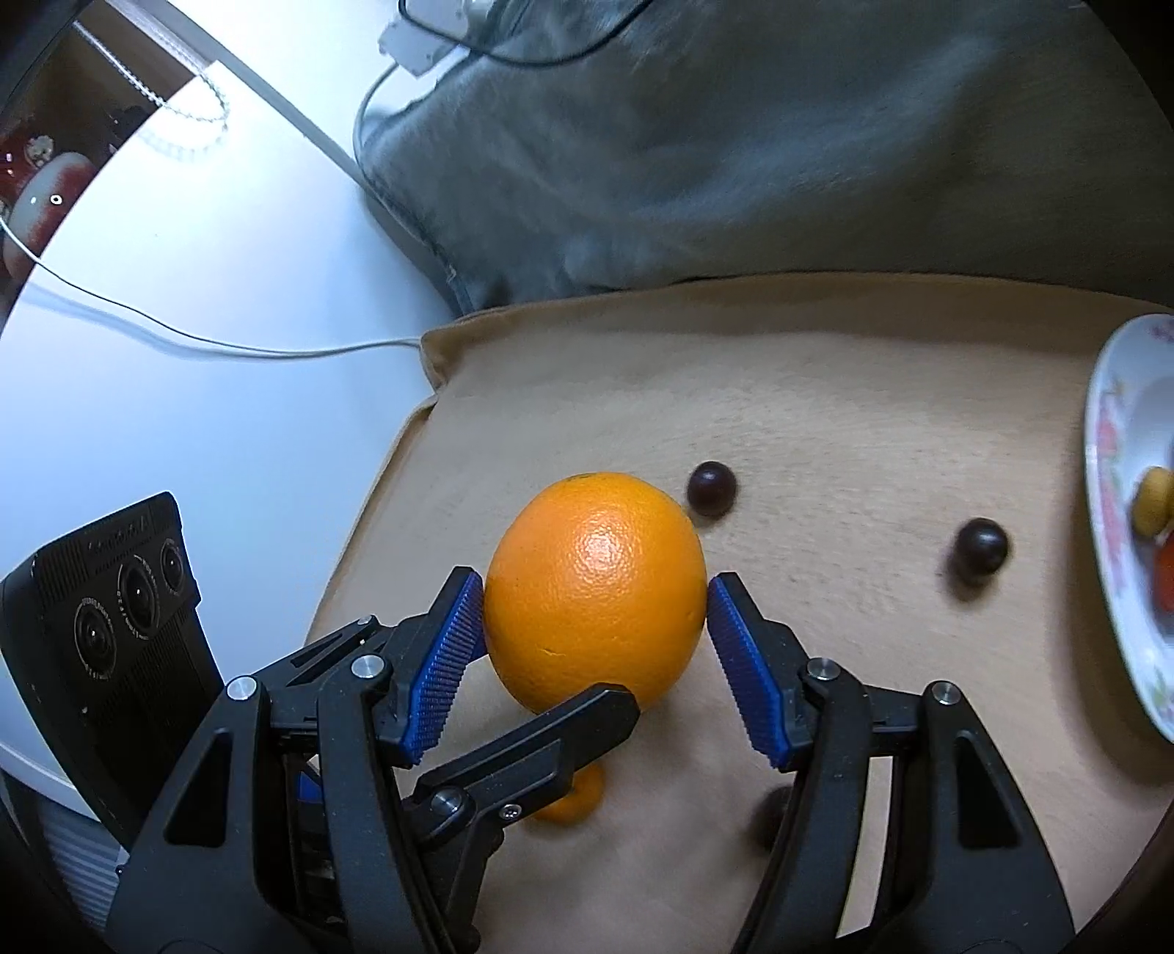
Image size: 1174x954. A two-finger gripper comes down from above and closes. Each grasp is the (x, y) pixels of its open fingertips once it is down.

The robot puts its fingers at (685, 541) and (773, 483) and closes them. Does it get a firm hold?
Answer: No

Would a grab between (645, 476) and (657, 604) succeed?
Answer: No

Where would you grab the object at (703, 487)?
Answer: [[674, 525], [755, 462]]

